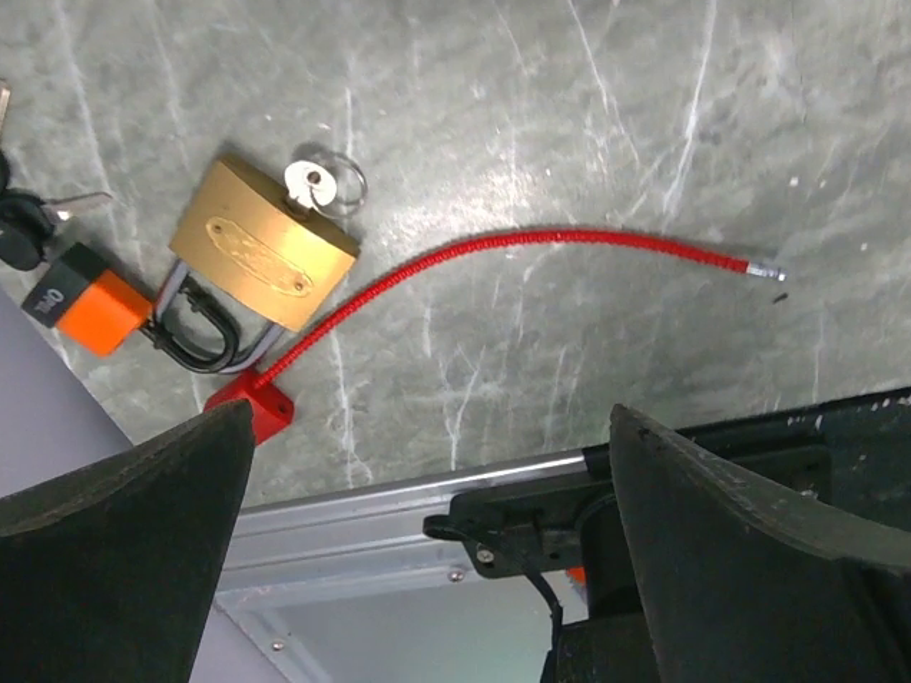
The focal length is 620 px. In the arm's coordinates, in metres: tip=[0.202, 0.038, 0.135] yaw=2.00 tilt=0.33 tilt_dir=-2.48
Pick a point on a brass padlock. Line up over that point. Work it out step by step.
Brass padlock: at (271, 252)
Where the gripper would land: (466, 219)
Offset right in the picture ≈ -0.079 m
Offset up in the picture ≈ -0.011 m
Picture right, in the arm's axes = (cos(yaw), sin(yaw)) = (cos(2.00), sin(2.00)) = (-0.416, 0.909)
Picture up, in the arm's axes = (-sin(yaw), cos(yaw)) = (-0.909, -0.416)
Move = offset right * picture right + offset up * picture up = -0.079 * (-0.416, 0.909) + (-0.011) * (-0.909, -0.416) = (0.043, -0.067) m
New position = tip + move = (0.202, 0.038) + (0.043, -0.067) = (0.245, -0.029) m
Length of the move = sqrt(0.043^2 + (-0.067)^2) = 0.080 m
Lined up before moving (within 0.02 m)? 0.080 >= 0.02, so no
